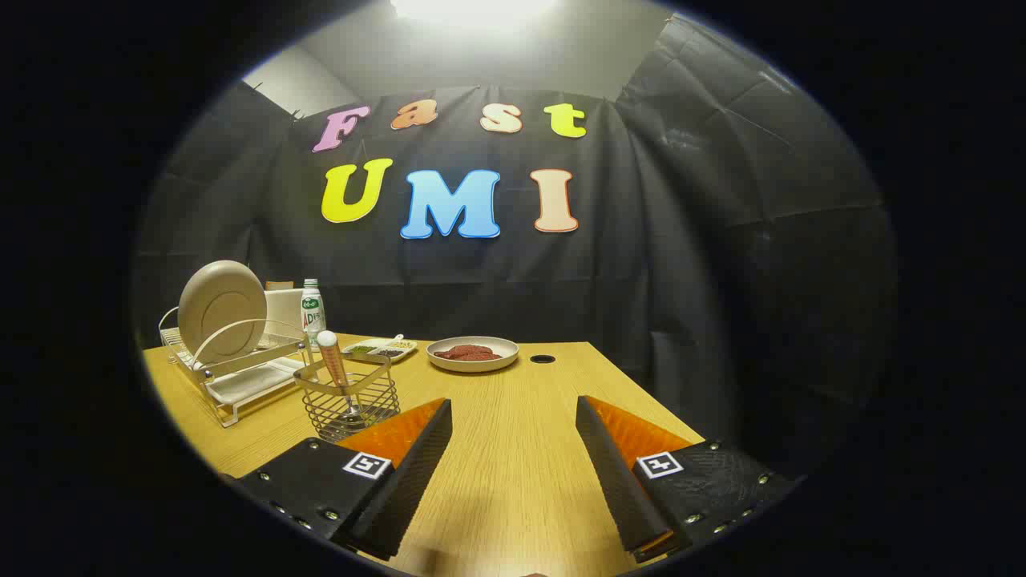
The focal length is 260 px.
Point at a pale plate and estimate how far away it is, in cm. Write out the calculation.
Location: (503, 347)
Endpoints: (428, 354), (518, 354)
Span in pixels = 518 - 428 = 90 px
Actual span ≈ 19.6 cm
Distance = focal length * actual span / span in pixels = 260 * 19.6 / 90 = 56.6 cm
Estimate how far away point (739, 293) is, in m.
0.514
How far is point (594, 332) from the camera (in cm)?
92.2
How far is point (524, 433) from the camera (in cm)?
26.2
